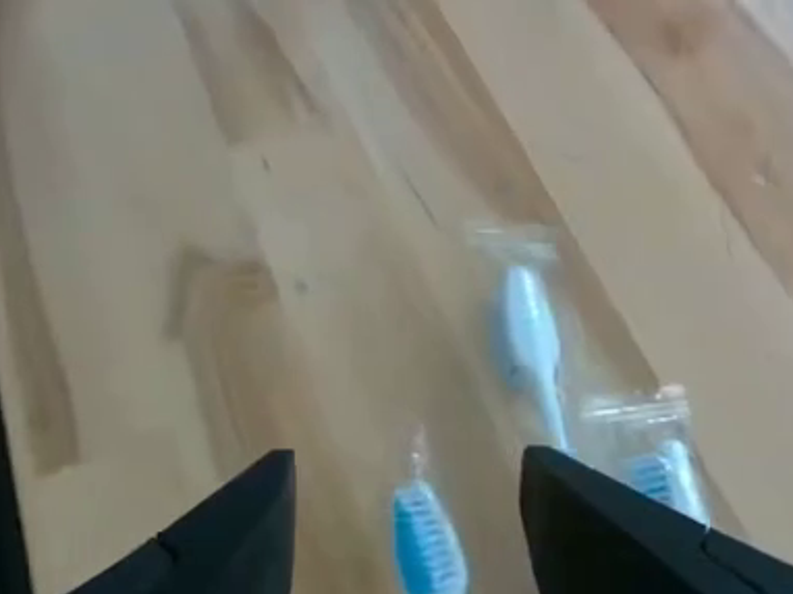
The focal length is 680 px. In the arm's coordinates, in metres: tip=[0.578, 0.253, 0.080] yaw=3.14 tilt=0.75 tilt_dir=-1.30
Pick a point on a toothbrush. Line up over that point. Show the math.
Toothbrush: at (428, 551)
Where the gripper would land: (466, 536)
Gap right in the image ≈ -0.009 m
Gap up in the image ≈ -0.004 m
Image right, in the arm's axes = (cos(yaw), sin(yaw)) = (cos(3.14), sin(3.14)) = (-1.000, 0.002)
Image up, in the arm's axes = (-sin(yaw), cos(yaw)) = (-0.002, -1.000)
Move = gap right * image right + gap up * image up = -0.009 * (-1.000, 0.002) + (-0.004) * (-0.002, -1.000) = (0.009, 0.004) m
New position = tip + move = (0.578, 0.253) + (0.009, 0.004) = (0.587, 0.257) m
Length of the move = sqrt(0.009^2 + 0.004^2) = 0.010 m
Already lined up (within 0.02 m)? 0.010 < 0.02, so yes
